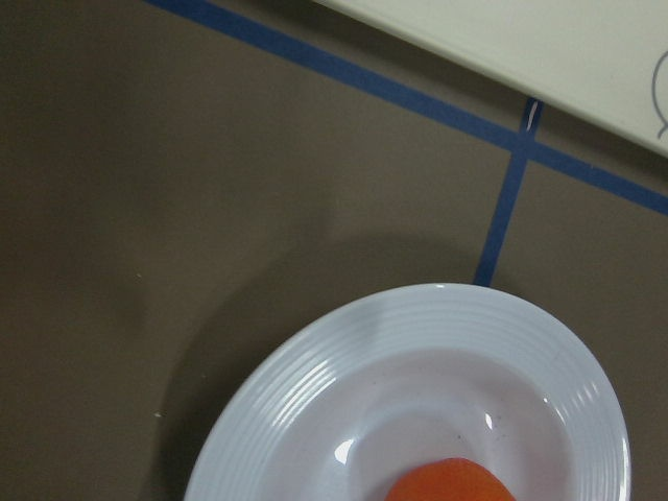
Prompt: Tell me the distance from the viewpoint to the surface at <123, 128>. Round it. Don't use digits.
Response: eight inches

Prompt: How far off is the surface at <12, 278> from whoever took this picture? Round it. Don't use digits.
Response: eight inches

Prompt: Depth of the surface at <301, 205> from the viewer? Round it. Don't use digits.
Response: nine inches

